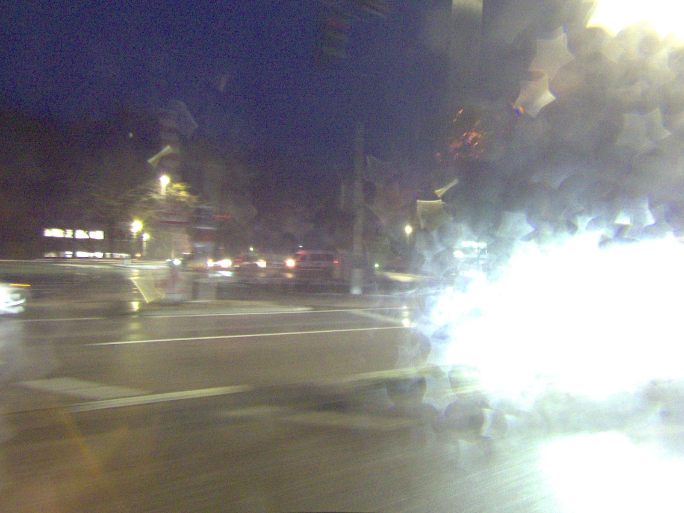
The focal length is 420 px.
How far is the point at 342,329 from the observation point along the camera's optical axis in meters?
9.15

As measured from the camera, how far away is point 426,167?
5.34 m

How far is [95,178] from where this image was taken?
129 ft

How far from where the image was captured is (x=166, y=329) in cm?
1198

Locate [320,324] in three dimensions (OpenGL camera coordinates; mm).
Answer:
(-482, -1445, -9271)

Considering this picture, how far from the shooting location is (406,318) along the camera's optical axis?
531cm

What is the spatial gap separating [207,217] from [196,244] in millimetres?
835

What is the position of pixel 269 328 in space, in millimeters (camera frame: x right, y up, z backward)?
(-1475, -1406, -8554)

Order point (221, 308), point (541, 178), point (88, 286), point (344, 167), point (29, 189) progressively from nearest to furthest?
point (221, 308) < point (88, 286) < point (344, 167) < point (541, 178) < point (29, 189)

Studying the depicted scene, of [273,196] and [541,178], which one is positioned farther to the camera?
[273,196]

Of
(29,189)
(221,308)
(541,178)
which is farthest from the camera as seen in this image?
(29,189)

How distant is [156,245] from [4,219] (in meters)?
40.0

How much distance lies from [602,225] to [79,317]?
56015 mm

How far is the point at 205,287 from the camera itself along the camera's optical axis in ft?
39.9

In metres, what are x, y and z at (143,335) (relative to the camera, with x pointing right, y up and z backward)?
(-5.55, -2.13, -11.65)

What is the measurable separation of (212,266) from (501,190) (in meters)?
37.2

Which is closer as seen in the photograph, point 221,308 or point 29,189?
point 221,308

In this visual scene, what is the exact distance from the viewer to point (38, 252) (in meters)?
40.2

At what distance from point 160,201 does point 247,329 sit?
18.2 feet

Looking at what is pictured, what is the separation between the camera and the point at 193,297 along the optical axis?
12.3m

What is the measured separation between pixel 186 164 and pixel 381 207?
9.69m

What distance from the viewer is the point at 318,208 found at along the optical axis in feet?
198
